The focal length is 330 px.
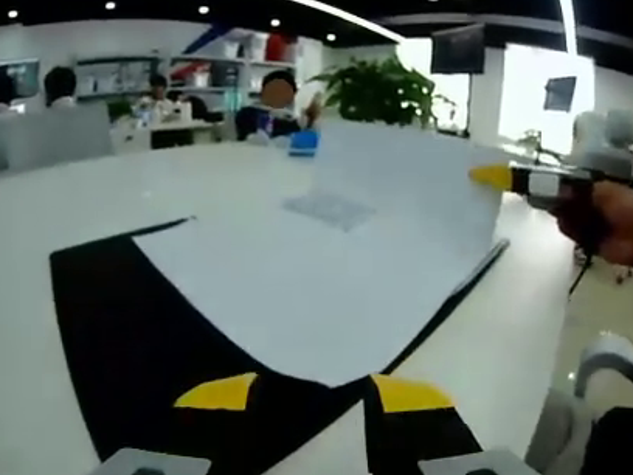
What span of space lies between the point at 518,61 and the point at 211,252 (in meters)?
5.839

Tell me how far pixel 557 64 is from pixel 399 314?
5.766 m

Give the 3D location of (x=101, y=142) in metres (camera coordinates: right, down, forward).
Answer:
(-0.835, -0.376, 1.044)

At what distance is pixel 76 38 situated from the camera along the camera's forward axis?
3.134 meters

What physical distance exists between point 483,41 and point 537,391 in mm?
2199

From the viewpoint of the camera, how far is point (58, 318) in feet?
0.610

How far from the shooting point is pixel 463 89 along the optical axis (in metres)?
4.310

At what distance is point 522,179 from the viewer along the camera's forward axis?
27.1 cm

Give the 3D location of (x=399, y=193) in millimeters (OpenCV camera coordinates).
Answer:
(101, -54, 389)

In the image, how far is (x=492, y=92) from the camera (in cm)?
448.1

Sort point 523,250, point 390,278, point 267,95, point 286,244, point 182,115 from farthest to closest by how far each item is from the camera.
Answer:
point 182,115
point 267,95
point 523,250
point 286,244
point 390,278

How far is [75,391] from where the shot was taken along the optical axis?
5.26 inches

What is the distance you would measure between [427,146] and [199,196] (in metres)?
0.348

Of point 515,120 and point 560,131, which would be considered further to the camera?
point 515,120

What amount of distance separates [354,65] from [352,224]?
0.591 meters

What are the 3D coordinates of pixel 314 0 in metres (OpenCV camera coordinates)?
(-0.010, -3.536, 3.988)

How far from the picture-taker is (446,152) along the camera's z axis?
1.117 ft

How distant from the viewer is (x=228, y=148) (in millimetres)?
1115

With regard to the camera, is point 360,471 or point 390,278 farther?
point 390,278

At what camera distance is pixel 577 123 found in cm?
24.9

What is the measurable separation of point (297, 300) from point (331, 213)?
0.194 metres

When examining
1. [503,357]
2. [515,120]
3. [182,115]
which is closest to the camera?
[503,357]

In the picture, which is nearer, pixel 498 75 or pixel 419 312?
pixel 419 312
